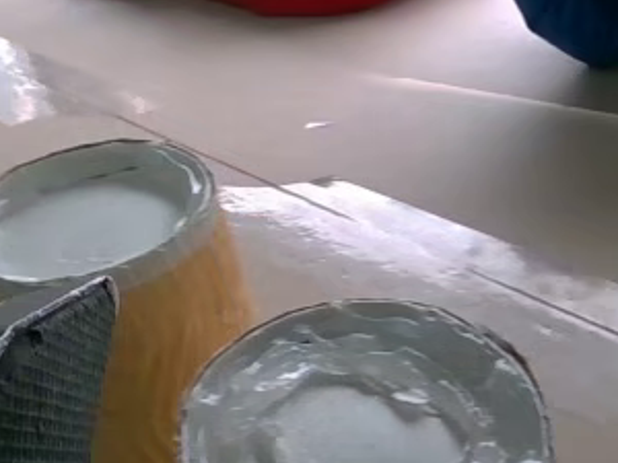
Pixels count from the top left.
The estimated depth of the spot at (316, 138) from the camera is 350 mm.
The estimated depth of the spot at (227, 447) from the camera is 109 mm.
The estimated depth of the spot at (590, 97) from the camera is 358 mm.
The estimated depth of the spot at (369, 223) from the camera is 291 mm.
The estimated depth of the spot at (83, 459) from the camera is 91 mm.
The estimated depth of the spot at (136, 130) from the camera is 372 mm.
